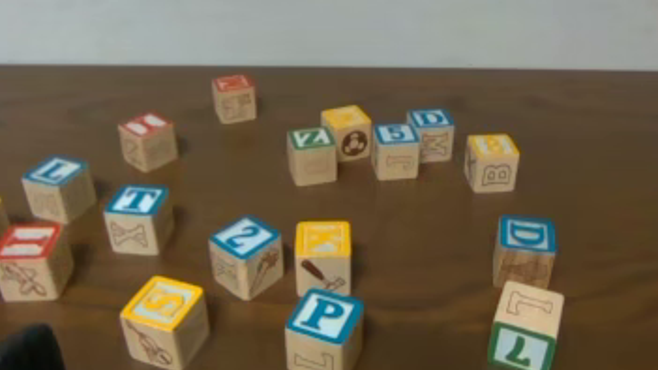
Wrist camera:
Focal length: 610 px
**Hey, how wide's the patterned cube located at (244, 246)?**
About 43 mm, judging by the image.

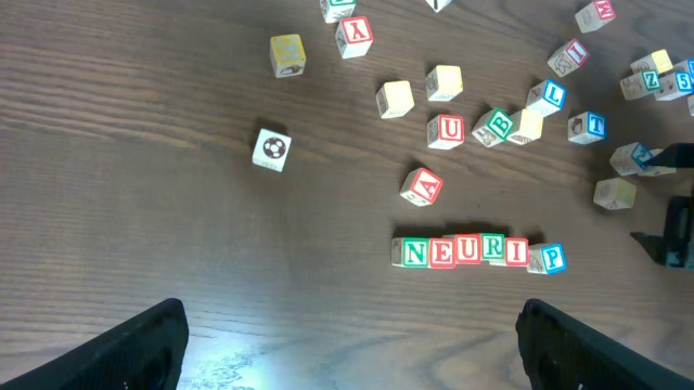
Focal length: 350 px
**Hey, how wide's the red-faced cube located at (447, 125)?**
About 39 mm, judging by the image.

